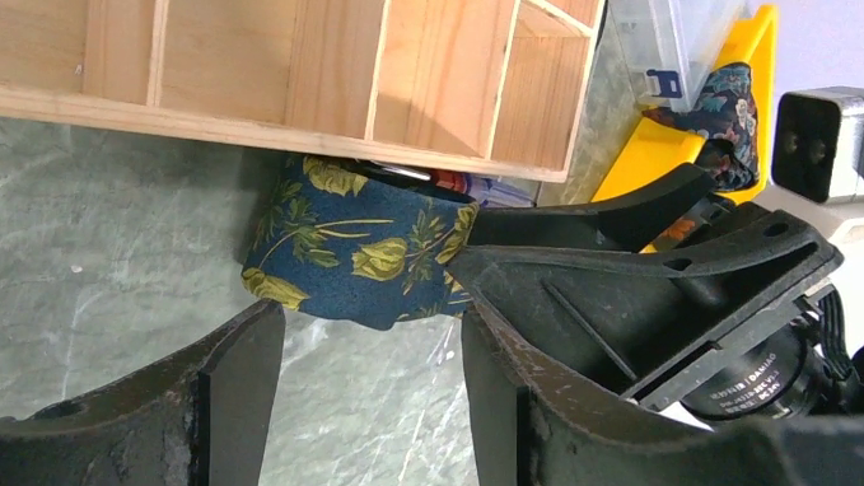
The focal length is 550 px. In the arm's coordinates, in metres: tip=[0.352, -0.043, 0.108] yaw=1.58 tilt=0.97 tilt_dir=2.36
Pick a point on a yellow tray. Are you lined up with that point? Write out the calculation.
Yellow tray: at (662, 146)
Spot straight below the gripper: (197, 241)
Offset right in the picture ≈ 0.384 m
Offset up in the picture ≈ 0.016 m
Picture right, in the arm's axes = (cos(yaw), sin(yaw)) = (cos(1.58), sin(1.58)) = (-0.009, 1.000)
Picture up, in the arm's axes = (-sin(yaw), cos(yaw)) = (-1.000, -0.009)
Move = offset right × picture right + offset up × picture up = 0.384 × (-0.009, 1.000) + 0.016 × (-1.000, -0.009) = (-0.019, 0.384) m
New position = tip + move = (0.352, -0.043) + (-0.019, 0.384) = (0.333, 0.341) m
Distance to move = √((-0.019)² + 0.384²) = 0.384 m
Lined up (within 0.02 m)? 0.384 ≥ 0.02, so no
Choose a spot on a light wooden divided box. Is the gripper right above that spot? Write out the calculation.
Light wooden divided box: at (365, 47)
Spot straight below the gripper: (197, 241)
Offset right in the picture ≈ 0.043 m
Offset up in the picture ≈ 0.073 m
Picture right, in the arm's axes = (cos(yaw), sin(yaw)) = (cos(1.58), sin(1.58)) = (-0.009, 1.000)
Picture up, in the arm's axes = (-sin(yaw), cos(yaw)) = (-1.000, -0.009)
Move = offset right × picture right + offset up × picture up = 0.043 × (-0.009, 1.000) + 0.073 × (-1.000, -0.009) = (-0.073, 0.042) m
New position = tip + move = (0.352, -0.043) + (-0.073, 0.042) = (0.279, -0.001) m
Distance to move = √((-0.073)² + 0.042²) = 0.084 m
Lined up (within 0.02 m)? 0.084 ≥ 0.02, so no
